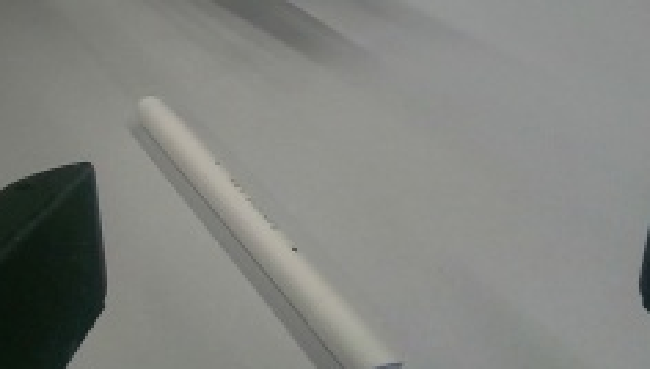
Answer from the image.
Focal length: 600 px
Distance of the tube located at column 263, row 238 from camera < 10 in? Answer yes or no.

Yes

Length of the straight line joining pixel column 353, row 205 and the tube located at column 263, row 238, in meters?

Approximately 0.041 m.

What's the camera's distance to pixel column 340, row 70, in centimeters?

It's roughly 28.0 cm from the lens.

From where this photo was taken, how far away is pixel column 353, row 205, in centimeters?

I'd say 21.3 cm.

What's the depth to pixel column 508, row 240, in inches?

Depth: 8.1 in.

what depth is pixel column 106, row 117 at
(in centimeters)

About 24.1 cm.

